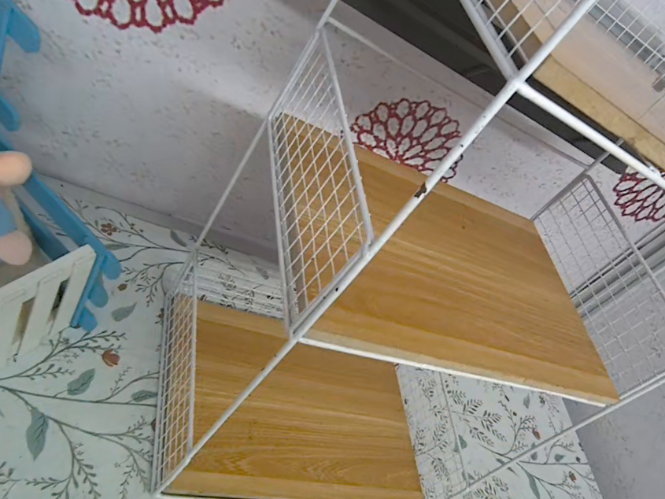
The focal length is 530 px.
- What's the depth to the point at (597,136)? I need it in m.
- 0.211 m
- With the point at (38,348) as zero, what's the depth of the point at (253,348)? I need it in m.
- 0.102 m
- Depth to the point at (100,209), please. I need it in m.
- 0.581 m
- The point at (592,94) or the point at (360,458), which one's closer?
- The point at (592,94)
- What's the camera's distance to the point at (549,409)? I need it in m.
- 0.814 m
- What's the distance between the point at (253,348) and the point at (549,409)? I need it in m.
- 0.517 m
